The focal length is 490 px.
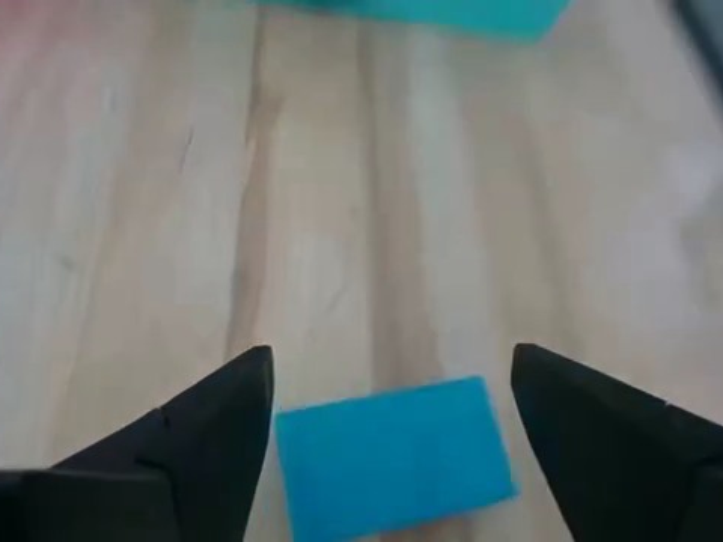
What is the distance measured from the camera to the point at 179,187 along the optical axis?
18.6 cm

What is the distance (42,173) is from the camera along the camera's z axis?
0.588 ft

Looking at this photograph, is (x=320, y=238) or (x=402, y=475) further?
(x=320, y=238)

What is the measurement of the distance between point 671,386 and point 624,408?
0.13 metres

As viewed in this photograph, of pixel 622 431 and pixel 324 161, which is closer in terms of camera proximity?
pixel 622 431

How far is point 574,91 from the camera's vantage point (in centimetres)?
25.0

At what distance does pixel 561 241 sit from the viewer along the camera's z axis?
20.2 centimetres

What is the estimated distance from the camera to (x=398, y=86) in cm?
23.2

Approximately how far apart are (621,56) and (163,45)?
0.24 meters

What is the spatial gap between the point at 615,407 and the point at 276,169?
0.512ft

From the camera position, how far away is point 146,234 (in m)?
0.17

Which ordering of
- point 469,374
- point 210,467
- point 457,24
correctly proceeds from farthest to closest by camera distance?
point 457,24 → point 469,374 → point 210,467

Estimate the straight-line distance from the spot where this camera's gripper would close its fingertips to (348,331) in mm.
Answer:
60

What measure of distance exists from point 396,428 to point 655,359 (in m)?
0.11

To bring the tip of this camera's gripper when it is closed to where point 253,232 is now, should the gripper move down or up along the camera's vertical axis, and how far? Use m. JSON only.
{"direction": "up", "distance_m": 0.035}

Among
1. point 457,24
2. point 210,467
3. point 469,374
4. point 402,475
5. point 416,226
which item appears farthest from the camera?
point 457,24

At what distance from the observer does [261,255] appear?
0.18 m

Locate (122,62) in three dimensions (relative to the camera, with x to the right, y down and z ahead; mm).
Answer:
(-106, -92, 212)

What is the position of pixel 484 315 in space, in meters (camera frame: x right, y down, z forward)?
(0.045, 0.016, 0.180)

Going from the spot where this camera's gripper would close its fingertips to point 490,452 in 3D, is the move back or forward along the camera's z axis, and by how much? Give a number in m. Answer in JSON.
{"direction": "forward", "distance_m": 0.031}

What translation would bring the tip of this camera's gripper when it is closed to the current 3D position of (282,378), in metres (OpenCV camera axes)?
(-0.032, 0.015, 0.048)

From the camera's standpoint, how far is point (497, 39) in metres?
0.26

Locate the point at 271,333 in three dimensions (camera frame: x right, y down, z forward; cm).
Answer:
(-3.0, 2.1, 16.4)

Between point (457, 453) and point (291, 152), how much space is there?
132 millimetres

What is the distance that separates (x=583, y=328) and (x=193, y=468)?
0.525ft

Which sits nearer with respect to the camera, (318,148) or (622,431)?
(622,431)

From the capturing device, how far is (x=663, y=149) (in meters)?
0.24
